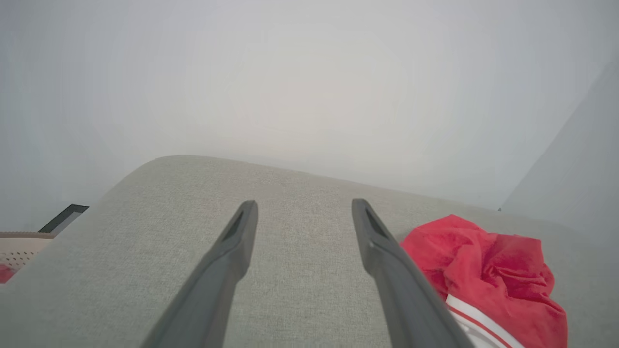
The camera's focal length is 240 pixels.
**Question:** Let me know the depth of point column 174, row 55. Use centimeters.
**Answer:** 47.4 centimeters

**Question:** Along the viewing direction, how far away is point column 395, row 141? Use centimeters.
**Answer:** 62.2 centimeters

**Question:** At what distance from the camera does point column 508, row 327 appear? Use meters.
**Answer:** 0.210 meters

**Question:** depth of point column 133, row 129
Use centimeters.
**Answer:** 55.6 centimeters

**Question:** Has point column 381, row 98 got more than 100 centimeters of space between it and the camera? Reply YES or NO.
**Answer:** NO

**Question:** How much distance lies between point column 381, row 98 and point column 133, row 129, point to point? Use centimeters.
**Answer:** 59.6 centimeters

